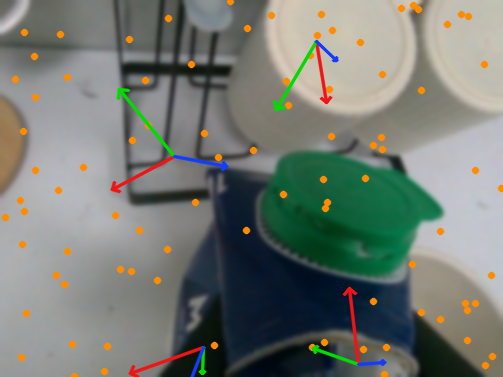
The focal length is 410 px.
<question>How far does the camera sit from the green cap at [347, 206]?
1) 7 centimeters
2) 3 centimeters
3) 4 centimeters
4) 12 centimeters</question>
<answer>1)</answer>
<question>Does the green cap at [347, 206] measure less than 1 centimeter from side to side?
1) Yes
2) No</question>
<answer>2)</answer>
